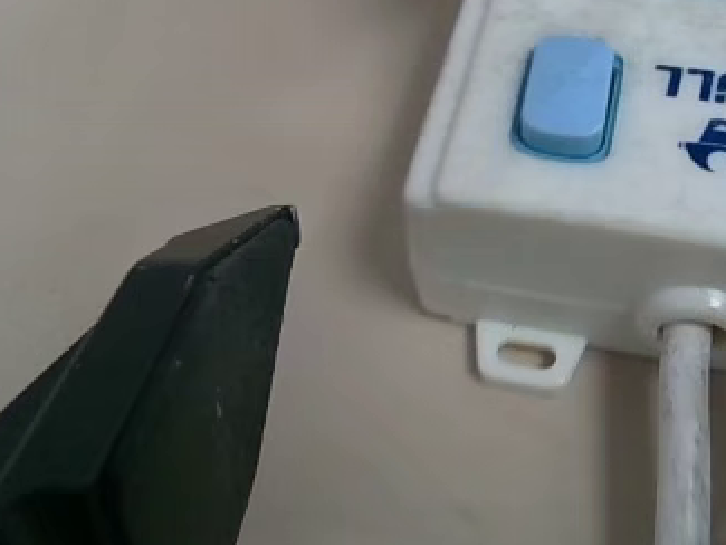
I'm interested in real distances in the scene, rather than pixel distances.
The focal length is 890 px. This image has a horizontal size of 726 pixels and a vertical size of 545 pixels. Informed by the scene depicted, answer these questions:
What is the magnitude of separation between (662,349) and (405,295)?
3.8 cm

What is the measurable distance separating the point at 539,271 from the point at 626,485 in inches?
1.20

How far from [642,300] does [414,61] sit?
0.06 metres

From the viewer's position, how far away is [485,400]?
0.398 feet

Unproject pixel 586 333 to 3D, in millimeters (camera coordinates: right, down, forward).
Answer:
(31, 9, 121)

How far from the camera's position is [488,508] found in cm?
11.4

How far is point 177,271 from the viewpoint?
0.08m

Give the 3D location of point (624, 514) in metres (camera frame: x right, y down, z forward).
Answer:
(0.034, 0.031, 0.113)

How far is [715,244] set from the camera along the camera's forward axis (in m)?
0.10

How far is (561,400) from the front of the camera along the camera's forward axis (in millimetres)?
120

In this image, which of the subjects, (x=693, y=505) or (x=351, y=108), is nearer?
(x=693, y=505)

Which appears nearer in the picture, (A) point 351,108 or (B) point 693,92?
(B) point 693,92

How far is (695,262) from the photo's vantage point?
103 millimetres

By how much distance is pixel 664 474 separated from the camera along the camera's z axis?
0.10 meters

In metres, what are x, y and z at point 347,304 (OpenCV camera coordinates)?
(-0.002, 0.005, 0.131)

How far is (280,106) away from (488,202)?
0.06m

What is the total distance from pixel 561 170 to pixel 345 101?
53 mm

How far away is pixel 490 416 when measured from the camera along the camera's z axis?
0.394ft

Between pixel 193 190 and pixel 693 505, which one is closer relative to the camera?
pixel 693 505

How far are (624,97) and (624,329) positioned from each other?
0.03 m

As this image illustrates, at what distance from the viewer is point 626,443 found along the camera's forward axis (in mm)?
118
